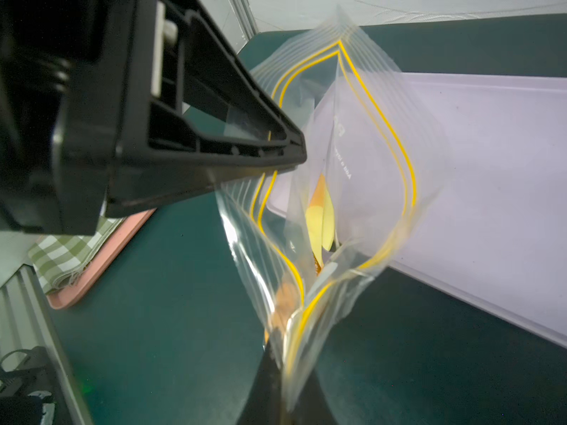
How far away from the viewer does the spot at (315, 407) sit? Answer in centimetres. 6.1 cm.
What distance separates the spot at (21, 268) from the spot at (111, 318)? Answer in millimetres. 300 mm.
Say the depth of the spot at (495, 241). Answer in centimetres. 22.1 cm.
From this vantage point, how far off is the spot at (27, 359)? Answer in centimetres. 32.8 cm.
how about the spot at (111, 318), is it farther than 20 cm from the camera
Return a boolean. True
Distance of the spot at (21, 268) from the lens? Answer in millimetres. 457 mm.
